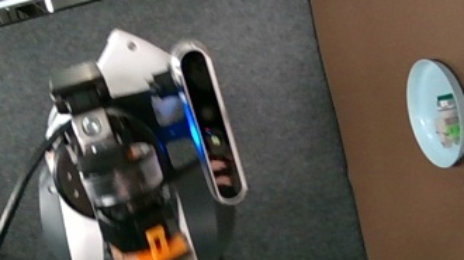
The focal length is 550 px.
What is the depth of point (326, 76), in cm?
155.5
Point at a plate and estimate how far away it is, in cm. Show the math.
Location: (436, 103)
Edge pixels: (429, 59), (447, 166)
Span in pixels = sqrt((447 - 429)^2 + (166 - 59)^2) = 109 px
Actual span: about 17.9 cm
Depth = focal length * actual span / span in pixels = 550 * 17.9 / 109 = 90.3 cm
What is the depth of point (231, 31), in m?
1.532
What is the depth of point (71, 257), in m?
0.442
